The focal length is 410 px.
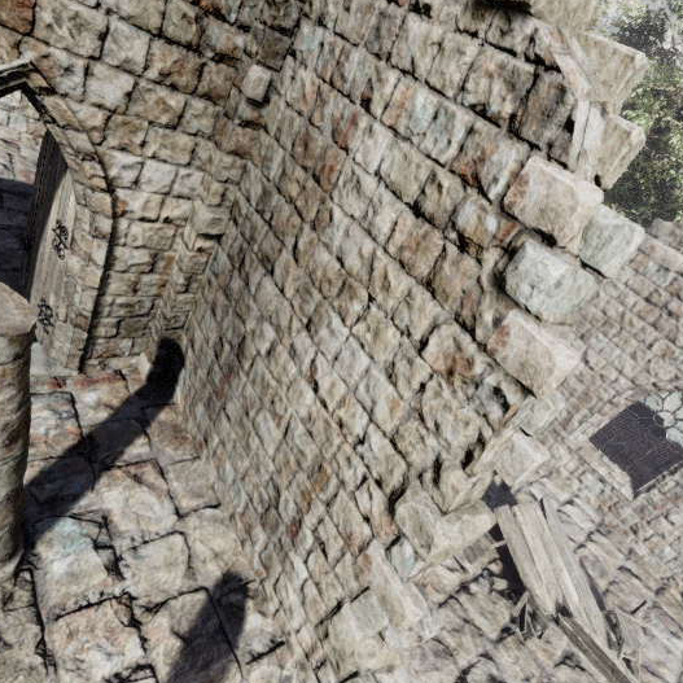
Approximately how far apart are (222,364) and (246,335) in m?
0.75

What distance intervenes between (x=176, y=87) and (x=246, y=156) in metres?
1.05

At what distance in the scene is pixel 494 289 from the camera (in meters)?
3.09

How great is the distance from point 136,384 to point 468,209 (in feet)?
19.9

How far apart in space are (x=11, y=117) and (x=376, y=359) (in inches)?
542

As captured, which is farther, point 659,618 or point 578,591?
point 659,618

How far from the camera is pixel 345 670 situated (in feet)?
13.8

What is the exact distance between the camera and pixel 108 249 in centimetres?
566

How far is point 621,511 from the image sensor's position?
418 inches

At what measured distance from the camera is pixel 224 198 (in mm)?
5778

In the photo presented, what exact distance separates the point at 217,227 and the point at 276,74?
2017mm

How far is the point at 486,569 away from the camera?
7.52 metres

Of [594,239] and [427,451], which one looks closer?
[594,239]

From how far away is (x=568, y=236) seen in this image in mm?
2692

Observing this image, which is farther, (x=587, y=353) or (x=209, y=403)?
(x=587, y=353)

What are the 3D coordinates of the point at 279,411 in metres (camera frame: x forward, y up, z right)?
(4.94, -0.85, -0.75)

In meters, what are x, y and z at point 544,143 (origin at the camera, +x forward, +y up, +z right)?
(2.84, 1.31, 1.35)

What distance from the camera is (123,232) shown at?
5628 millimetres

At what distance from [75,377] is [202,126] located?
14.2ft

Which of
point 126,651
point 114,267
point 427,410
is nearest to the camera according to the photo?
point 427,410

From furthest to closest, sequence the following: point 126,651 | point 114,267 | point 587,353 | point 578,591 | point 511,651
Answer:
point 587,353 > point 578,591 > point 511,651 > point 114,267 > point 126,651

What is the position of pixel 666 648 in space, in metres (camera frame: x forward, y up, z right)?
(8.06, -6.12, 6.45)

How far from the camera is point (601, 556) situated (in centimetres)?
953
